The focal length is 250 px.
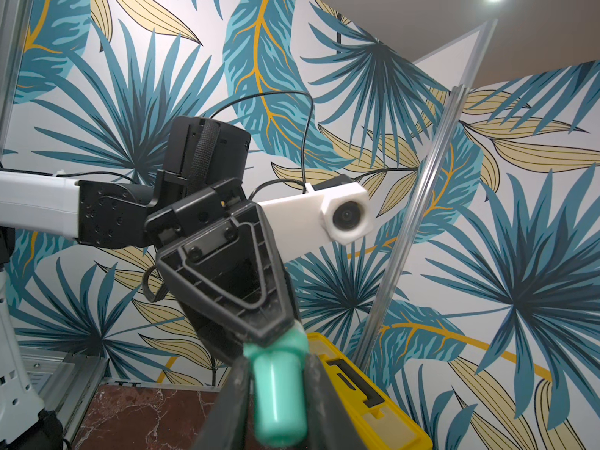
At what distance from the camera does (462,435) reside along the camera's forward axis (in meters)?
0.594

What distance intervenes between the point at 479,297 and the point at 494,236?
0.135 m

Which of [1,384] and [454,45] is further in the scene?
[454,45]

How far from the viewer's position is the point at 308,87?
630 mm

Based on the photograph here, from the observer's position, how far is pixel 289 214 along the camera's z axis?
18.5 cm

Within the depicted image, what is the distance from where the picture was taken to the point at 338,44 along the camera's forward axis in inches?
24.92

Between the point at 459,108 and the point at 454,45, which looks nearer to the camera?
the point at 459,108

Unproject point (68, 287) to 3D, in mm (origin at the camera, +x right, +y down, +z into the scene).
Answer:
(-532, 133, 537)

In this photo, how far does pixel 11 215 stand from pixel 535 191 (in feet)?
2.832

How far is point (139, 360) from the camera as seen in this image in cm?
63.0

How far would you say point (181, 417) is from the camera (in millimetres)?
549

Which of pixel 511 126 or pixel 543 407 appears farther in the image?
pixel 511 126

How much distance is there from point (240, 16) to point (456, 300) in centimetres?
80.2

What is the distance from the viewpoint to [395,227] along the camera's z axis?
2.712 ft

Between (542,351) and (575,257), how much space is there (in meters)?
0.171

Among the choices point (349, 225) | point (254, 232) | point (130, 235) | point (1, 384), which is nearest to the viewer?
point (254, 232)

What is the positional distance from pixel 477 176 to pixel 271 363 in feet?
2.564

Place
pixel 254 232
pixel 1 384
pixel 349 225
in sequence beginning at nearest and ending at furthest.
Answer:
1. pixel 254 232
2. pixel 349 225
3. pixel 1 384

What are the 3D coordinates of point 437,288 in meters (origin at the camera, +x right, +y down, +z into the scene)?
(0.363, 0.157, 0.721)

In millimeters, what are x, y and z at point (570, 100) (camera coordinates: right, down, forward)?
(548, -237, 575)

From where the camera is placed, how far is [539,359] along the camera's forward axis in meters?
0.524

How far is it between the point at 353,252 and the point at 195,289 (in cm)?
71.1
